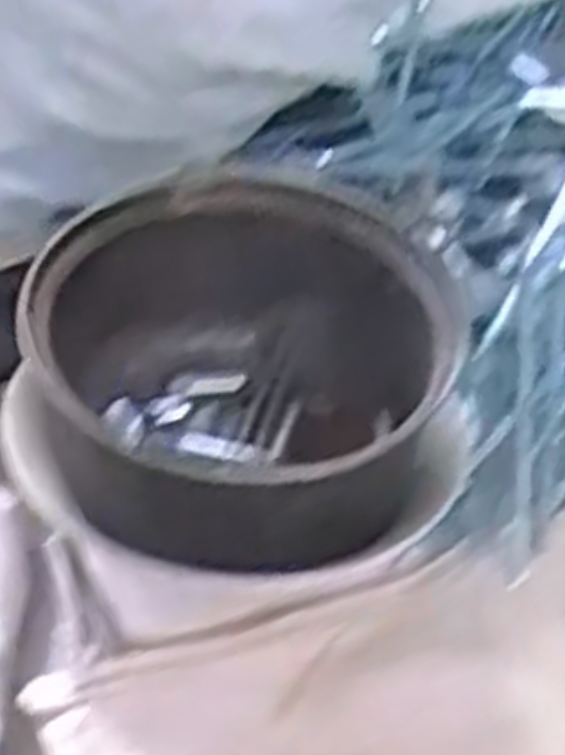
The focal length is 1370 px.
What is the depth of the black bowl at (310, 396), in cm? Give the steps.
Opposite edges: (13, 328), (469, 328)
Actual span ≈ 19.0 cm
Span in pixels = 469 - 13 = 456 px
Depth = focal length * actual span / span in pixels = 1370 * 19.0 / 456 = 57.1 cm
